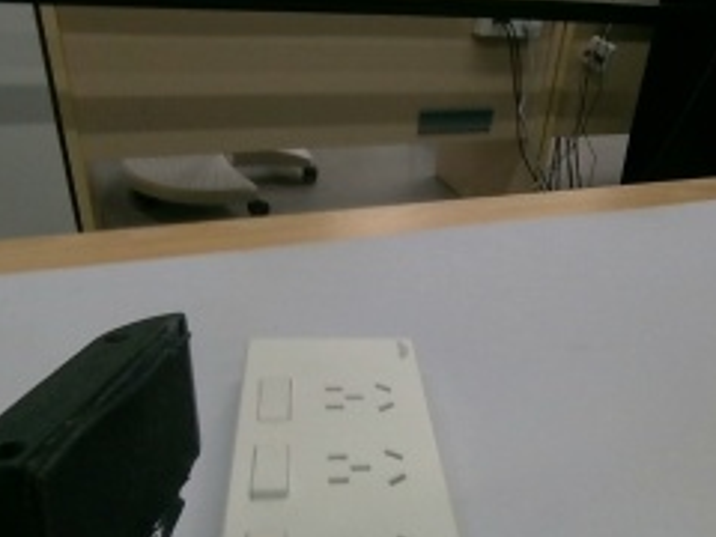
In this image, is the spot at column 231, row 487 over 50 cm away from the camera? No.
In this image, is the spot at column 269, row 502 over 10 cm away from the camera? Yes.
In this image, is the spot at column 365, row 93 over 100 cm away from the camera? Yes.
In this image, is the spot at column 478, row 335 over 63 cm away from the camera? No.
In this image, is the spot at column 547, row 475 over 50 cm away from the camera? No.
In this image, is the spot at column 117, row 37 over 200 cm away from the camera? No.
